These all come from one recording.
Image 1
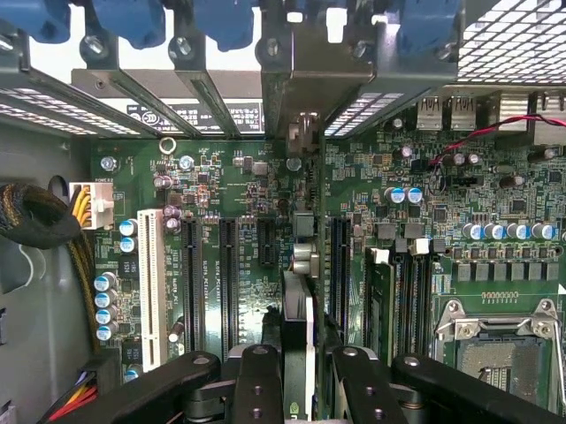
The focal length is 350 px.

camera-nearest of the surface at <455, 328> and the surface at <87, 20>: The surface at <87, 20>
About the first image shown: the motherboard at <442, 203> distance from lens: 0.196 m
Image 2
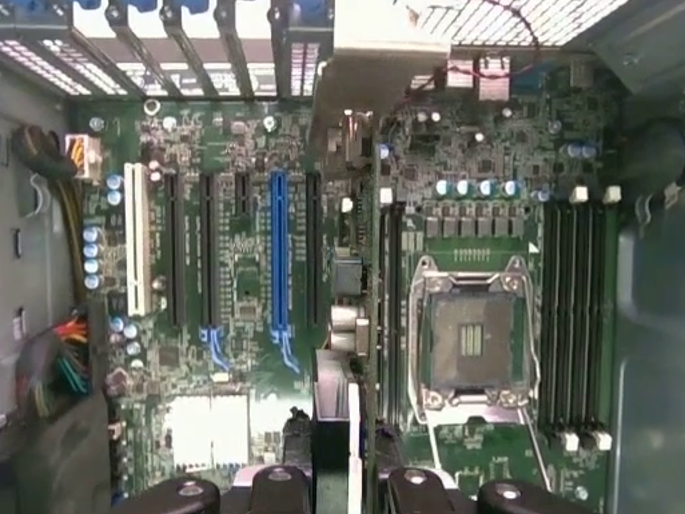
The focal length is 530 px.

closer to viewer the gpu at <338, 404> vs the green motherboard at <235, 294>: The gpu
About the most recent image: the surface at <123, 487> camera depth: 0.309 m
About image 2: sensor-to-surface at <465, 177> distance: 0.321 m
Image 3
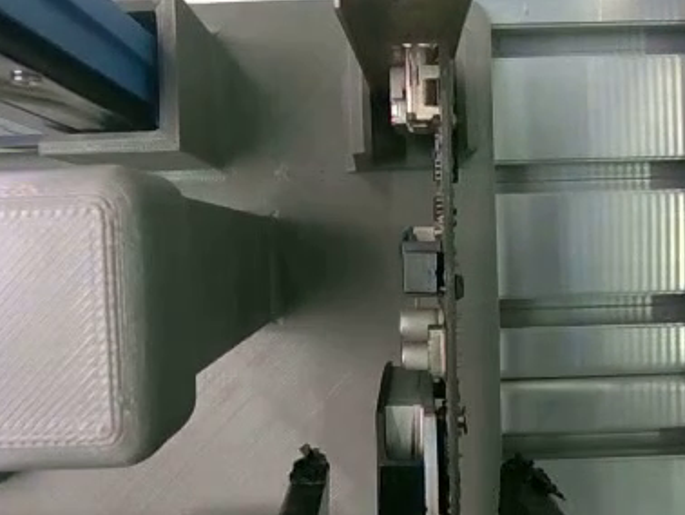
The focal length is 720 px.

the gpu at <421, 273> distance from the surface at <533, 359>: 0.088 m
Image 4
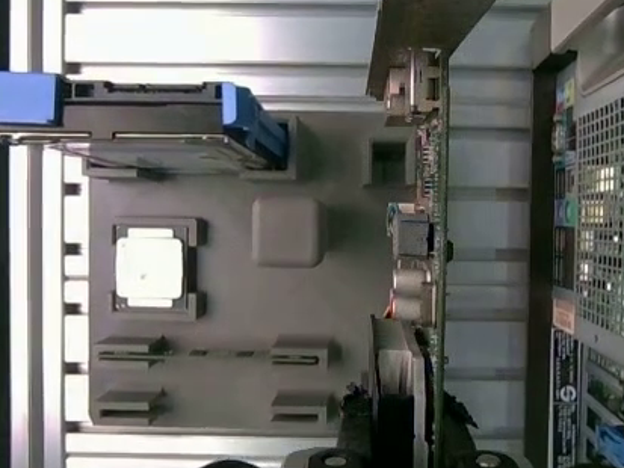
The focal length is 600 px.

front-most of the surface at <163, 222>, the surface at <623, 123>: The surface at <623, 123>
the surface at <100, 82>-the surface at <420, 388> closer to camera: The surface at <420, 388>
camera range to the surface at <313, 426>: 0.371 m
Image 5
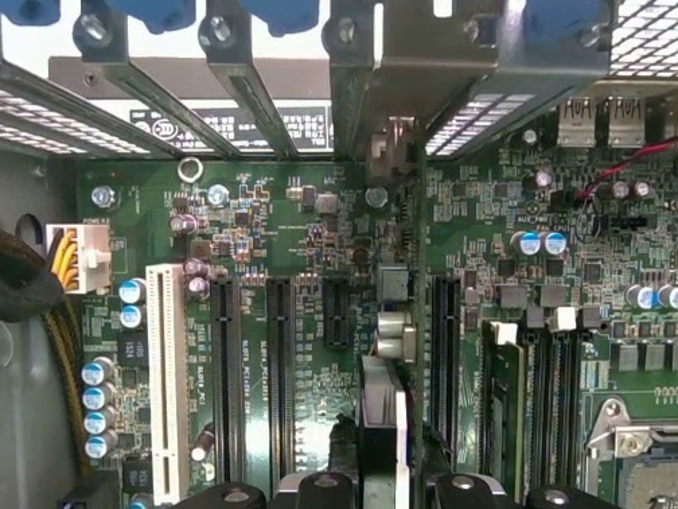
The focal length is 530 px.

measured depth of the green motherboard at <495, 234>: 0.198 m
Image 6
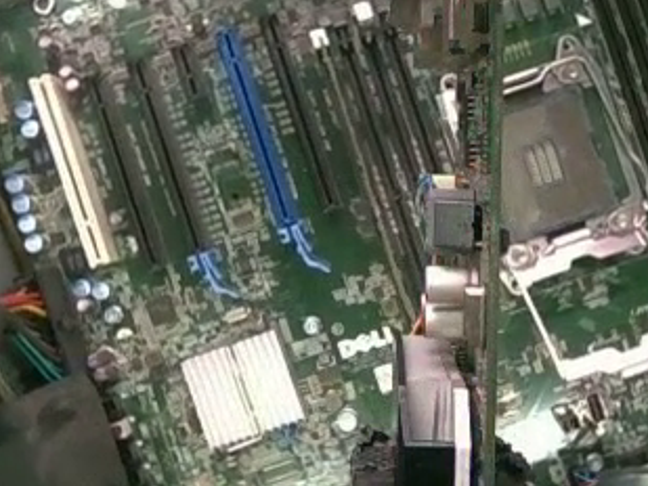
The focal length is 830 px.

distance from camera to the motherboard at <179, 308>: 0.376 m
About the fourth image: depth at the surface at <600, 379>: 0.329 m
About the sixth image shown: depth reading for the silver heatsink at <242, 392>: 0.368 m
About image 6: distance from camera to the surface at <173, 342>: 0.377 m
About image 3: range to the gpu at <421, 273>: 0.137 m
